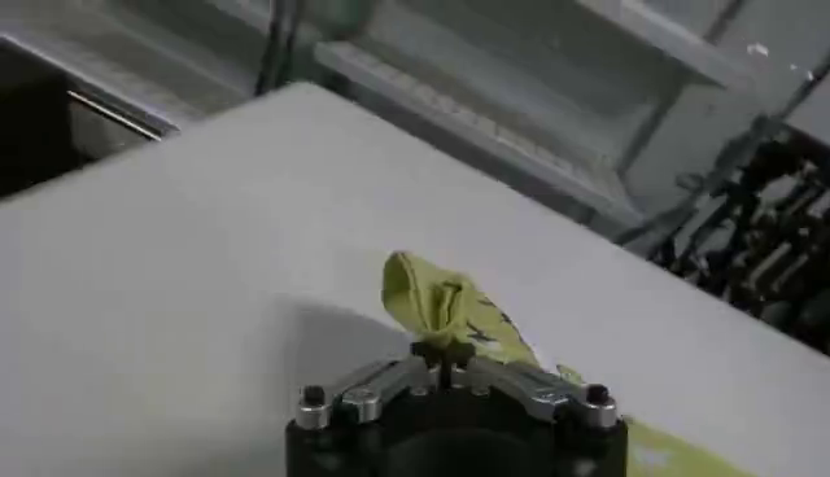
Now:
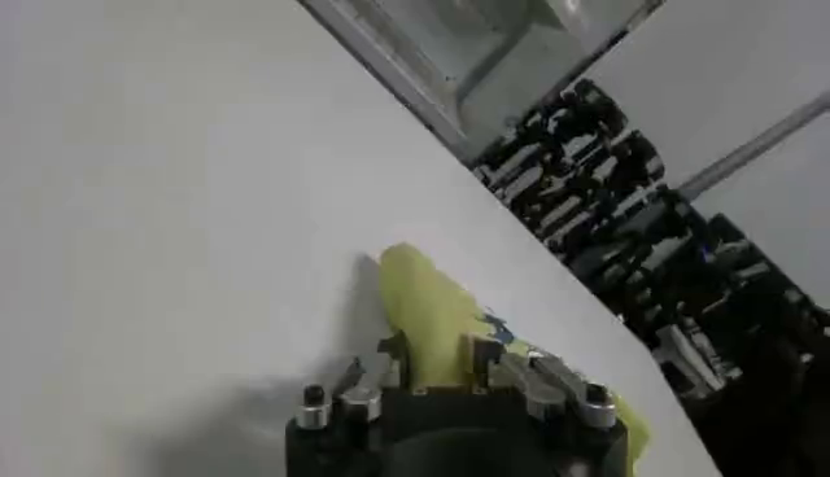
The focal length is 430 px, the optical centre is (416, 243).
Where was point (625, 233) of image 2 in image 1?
out of view
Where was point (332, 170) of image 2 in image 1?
[599, 354]
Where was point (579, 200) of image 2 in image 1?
[789, 246]
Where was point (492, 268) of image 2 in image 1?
[745, 394]
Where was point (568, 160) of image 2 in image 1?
[769, 210]
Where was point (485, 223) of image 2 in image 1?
[716, 337]
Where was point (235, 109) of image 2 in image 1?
[531, 334]
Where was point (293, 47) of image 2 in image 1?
[523, 239]
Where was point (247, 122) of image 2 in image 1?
[541, 342]
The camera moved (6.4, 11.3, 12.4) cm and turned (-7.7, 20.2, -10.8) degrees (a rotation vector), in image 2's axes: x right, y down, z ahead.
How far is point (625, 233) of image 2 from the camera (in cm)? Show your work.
Same point in image 1: out of view, so can't triangulate
Depth ≈ 150.7 cm
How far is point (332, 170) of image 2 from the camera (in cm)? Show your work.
Same point in image 1: (599, 354)
Lens distortion: small
With the camera's turn undone = (599, 354) rotated by (7.7, -20.2, 10.8) degrees = (420, 304)
Disparity in y = 304 - 170 = 134 px
Pixels from centre = 304 - 243 = 61 px
Depth = (focal length × move down - pixels from centre × move ahead) / disparity = (430 × 11.3 - 61 × 12.4) / 134 = (4859 - 756.4) / 134 = 4102.6 / 134 = 30.6 cm
